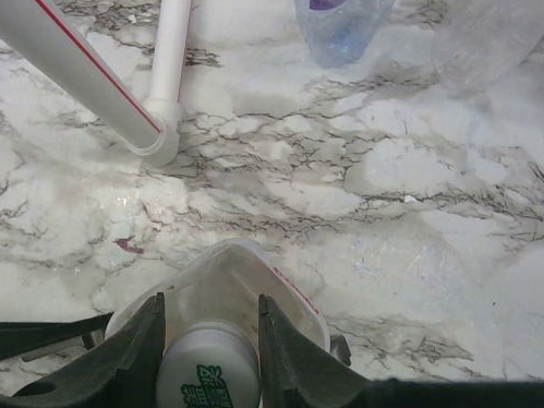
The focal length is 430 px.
Which side would I find the bottle at (340,19) on relative to my fingers, left or right?

Going by the photo, right.

tool tip to the white cap at (209,387), distance please
I need it in metres.

0.036 m.

So how far away from us is the bottle at (340,19) in this picture in metres?

Looks like 0.273 m.

